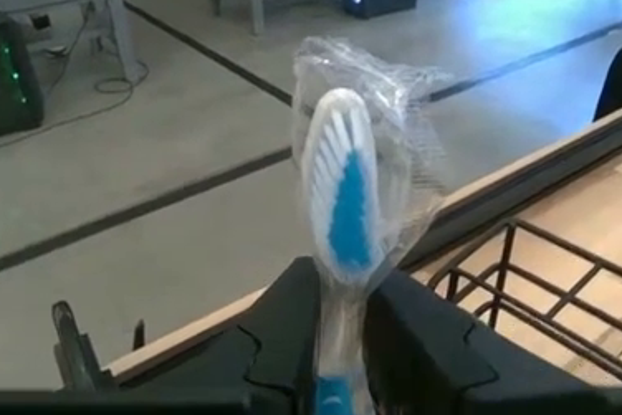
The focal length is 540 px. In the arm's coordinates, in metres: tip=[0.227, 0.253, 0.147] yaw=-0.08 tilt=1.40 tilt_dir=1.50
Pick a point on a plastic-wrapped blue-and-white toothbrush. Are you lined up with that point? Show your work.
Plastic-wrapped blue-and-white toothbrush: pixel (338, 199)
Spot straight below the gripper: (342, 270)
Gap right in the image ≈ -0.002 m
Gap up in the image ≈ -0.010 m, after correcting for the viewing angle (in raw pixels, the point is above the landing spot)
Image right, in the arm's axes = (cos(yaw), sin(yaw)) = (cos(-0.08), sin(-0.08)) = (0.997, -0.080)
Image up, in the arm's axes = (-sin(yaw), cos(yaw)) = (0.080, 0.997)
Move = gap right × image right + gap up × image up = -0.002 × (0.997, -0.080) + (-0.010) × (0.080, 0.997) = (-0.003, -0.010) m
Target = tip + move = (0.227, 0.253) + (-0.003, -0.010) = (0.224, 0.243) m
Length of the move = √((-0.003)² + (-0.010)²) = 0.010 m
Lined up (within 0.02 m)? 0.010 < 0.02, so yes
